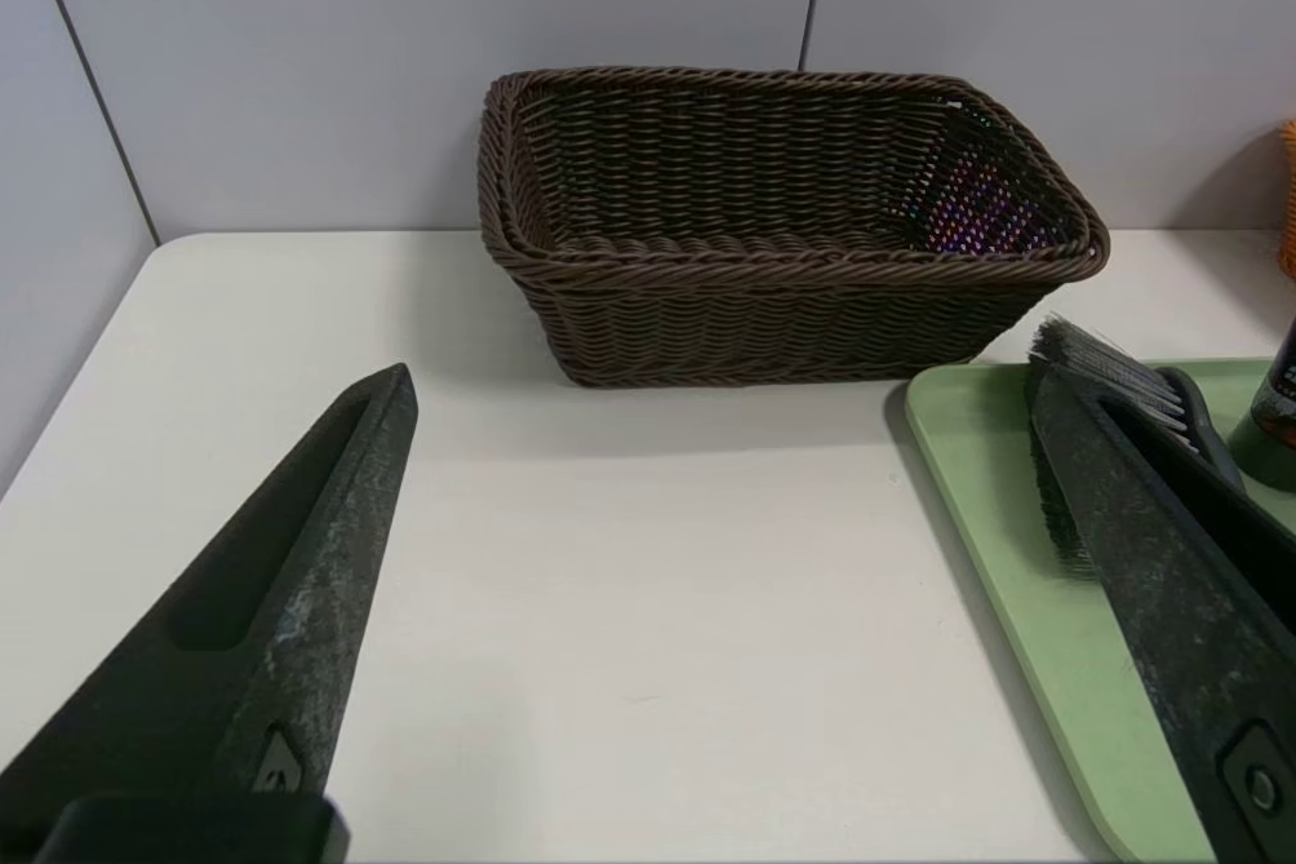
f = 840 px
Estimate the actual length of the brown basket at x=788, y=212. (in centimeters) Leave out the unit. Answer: 29.2
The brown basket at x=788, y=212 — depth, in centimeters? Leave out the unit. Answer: 54.1
